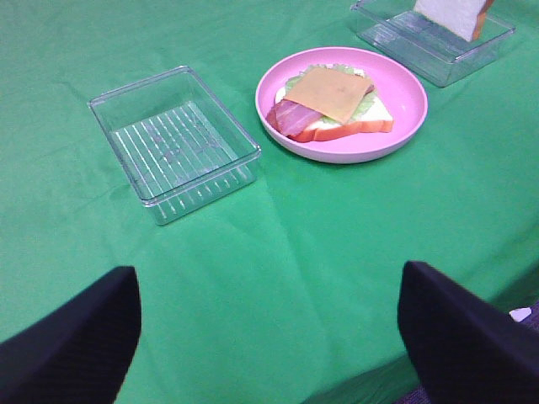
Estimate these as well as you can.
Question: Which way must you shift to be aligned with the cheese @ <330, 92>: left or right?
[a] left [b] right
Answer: [b]

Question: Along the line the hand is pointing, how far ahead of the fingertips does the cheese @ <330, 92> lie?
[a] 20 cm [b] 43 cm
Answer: [b]

